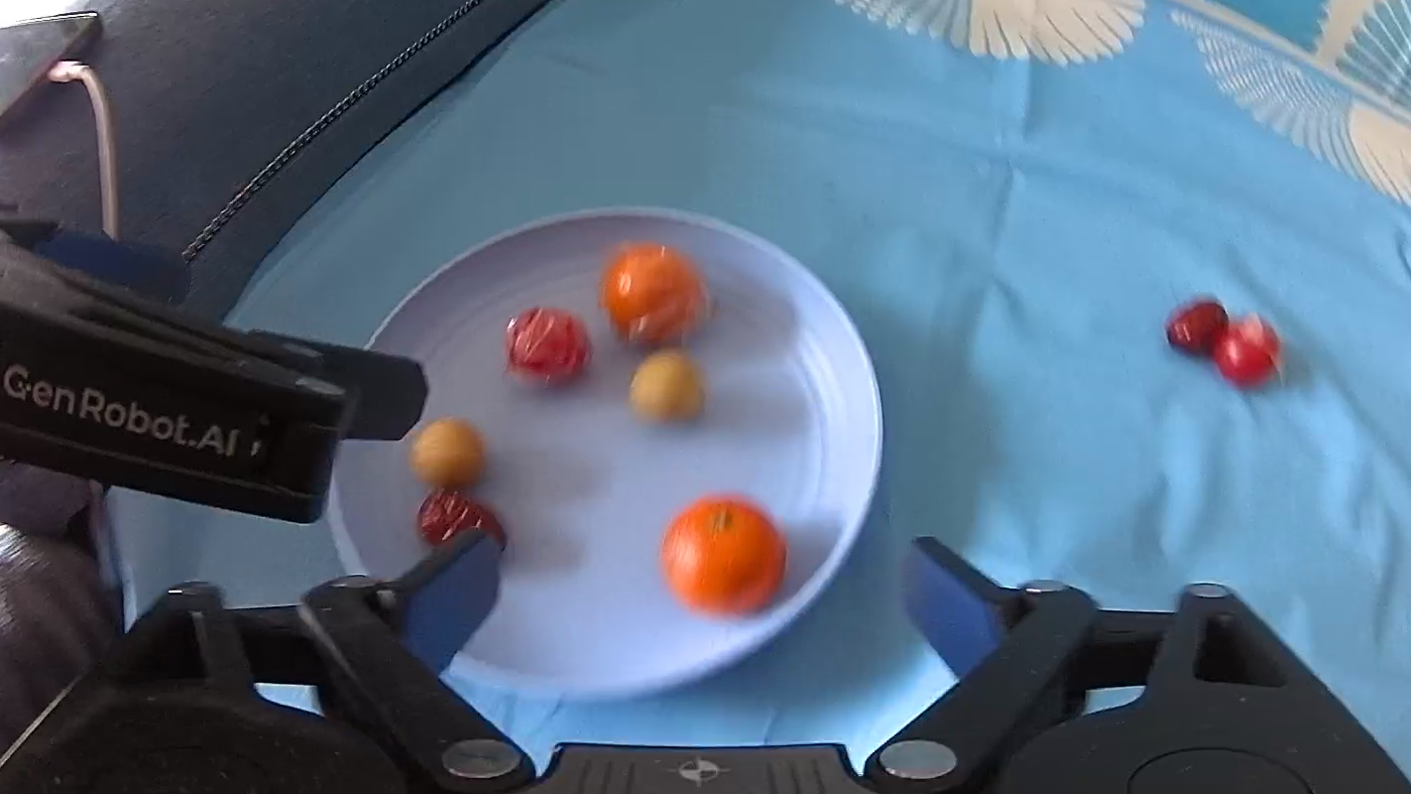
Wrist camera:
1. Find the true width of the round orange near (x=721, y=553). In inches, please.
A gripper closing on the round orange near (x=721, y=553) needs an opening of about 1.5 in.
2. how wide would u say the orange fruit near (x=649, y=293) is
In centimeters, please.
The true width of the orange fruit near (x=649, y=293) is 4.2 cm.
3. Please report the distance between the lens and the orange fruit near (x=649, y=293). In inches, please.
The depth of the orange fruit near (x=649, y=293) is 11.1 in.
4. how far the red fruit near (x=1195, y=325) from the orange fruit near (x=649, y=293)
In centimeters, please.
distance from the red fruit near (x=1195, y=325) to the orange fruit near (x=649, y=293) is roughly 23.7 cm
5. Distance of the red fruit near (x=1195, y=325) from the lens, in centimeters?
From where the picture was taken, the red fruit near (x=1195, y=325) is about 27.5 cm away.
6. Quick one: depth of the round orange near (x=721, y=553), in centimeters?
Measured from the camera, the round orange near (x=721, y=553) is 21.9 cm away.
